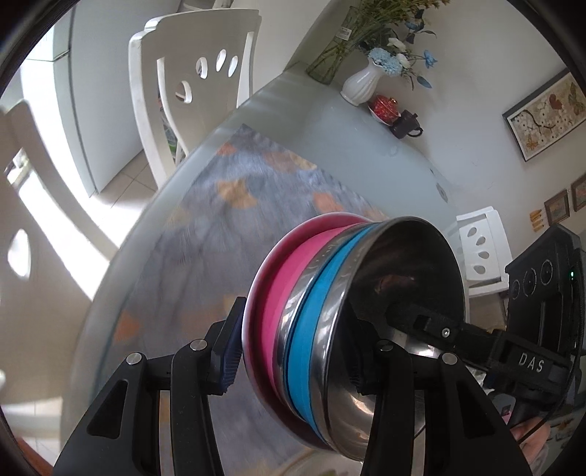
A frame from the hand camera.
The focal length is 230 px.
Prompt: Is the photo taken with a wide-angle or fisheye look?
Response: Yes, a fisheye look

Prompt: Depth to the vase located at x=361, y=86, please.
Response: 0.476 m

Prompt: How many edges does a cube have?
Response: 12 edges

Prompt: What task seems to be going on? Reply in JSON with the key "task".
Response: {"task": "handling a round metallic item with pink and blue bands above a table"}

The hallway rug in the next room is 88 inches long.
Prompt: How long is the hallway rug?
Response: 88 inches

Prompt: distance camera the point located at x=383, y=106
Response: 0.523 m

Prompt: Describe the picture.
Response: A black gripper holds a round metallic item with pink and blue bands above a table, with white chairs around it and flowers in a white vase at the far end.

